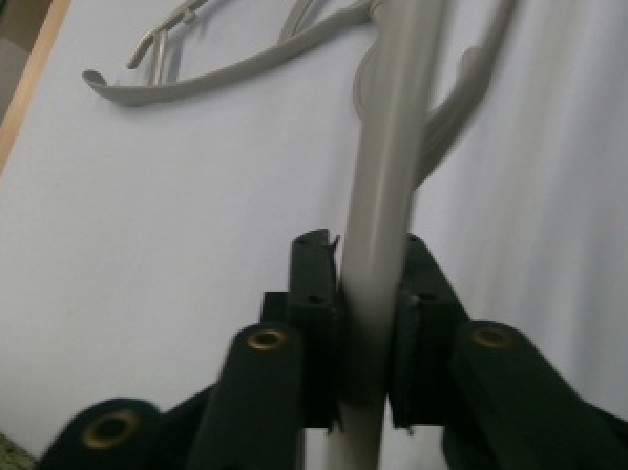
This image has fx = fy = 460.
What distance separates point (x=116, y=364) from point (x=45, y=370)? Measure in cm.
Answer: Measured in 3D, the distance from point (x=116, y=364) to point (x=45, y=370) is 6.8 cm.
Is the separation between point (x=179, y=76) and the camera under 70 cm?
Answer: Yep.
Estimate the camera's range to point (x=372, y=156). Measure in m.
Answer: From the viewpoint of this photo, point (x=372, y=156) is 0.084 m away.
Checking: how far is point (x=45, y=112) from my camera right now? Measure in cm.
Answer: The range from the camera to point (x=45, y=112) is 39.8 cm.
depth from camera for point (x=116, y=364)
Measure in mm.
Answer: Seen from the camera, point (x=116, y=364) lies at a depth of 262 mm.
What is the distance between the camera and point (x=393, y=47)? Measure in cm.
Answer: Along the camera's viewing axis, point (x=393, y=47) is 8.2 cm out.
